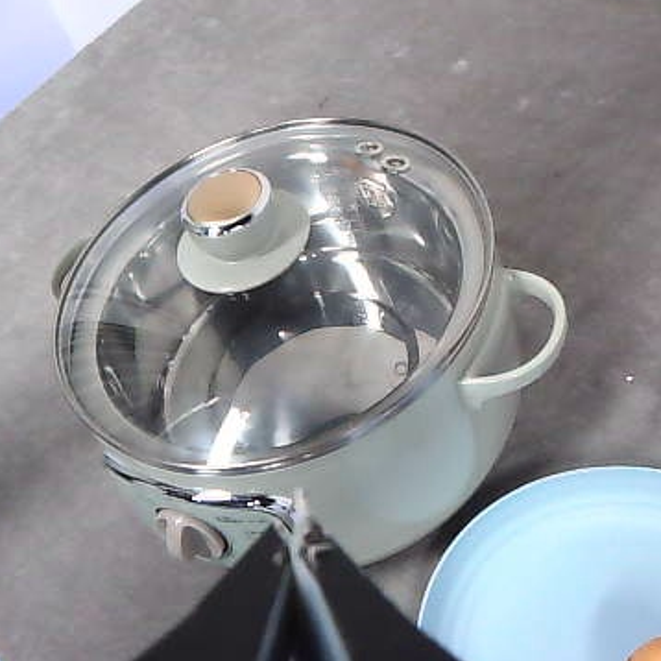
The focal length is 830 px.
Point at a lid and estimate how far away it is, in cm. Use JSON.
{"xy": [340, 283], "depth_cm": 53.5}
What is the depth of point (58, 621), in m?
0.510
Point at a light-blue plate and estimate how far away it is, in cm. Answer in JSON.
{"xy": [599, 560], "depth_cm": 43.4}
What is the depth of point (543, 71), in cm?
67.2
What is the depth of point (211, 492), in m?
0.390
